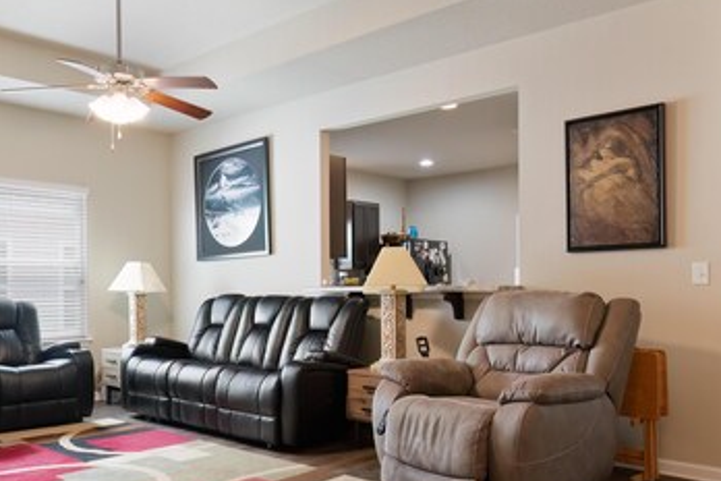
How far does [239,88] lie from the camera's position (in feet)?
18.5

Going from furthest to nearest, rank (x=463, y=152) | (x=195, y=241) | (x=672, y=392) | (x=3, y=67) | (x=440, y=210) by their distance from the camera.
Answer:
(x=440, y=210), (x=463, y=152), (x=195, y=241), (x=3, y=67), (x=672, y=392)

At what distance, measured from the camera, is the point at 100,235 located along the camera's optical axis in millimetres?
6517

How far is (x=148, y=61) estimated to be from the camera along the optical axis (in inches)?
226

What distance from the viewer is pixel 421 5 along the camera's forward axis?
14.1 ft

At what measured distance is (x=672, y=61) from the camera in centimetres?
416

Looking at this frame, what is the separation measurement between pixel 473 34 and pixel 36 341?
4.13 meters

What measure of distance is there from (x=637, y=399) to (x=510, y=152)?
5.29 meters

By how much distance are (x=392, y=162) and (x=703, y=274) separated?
559 cm

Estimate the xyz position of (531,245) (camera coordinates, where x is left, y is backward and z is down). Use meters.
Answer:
(-1.10, -4.61, 0.05)

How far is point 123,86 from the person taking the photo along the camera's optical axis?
159 inches

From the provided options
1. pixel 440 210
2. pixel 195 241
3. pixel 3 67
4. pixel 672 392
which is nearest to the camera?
pixel 672 392

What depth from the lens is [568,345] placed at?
3743 mm

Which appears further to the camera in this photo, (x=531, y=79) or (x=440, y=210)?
(x=440, y=210)

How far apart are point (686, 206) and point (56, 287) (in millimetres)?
5127

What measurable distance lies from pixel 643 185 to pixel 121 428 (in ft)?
12.9

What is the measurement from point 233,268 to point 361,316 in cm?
189

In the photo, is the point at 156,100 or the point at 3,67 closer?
the point at 156,100

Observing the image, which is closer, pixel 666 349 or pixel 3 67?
pixel 666 349

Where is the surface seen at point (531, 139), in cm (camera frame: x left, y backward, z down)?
(-108, -464, -63)

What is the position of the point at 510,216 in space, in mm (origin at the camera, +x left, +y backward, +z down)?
(-1995, -9571, -286)

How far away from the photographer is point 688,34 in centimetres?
410

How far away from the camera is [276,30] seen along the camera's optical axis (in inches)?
202
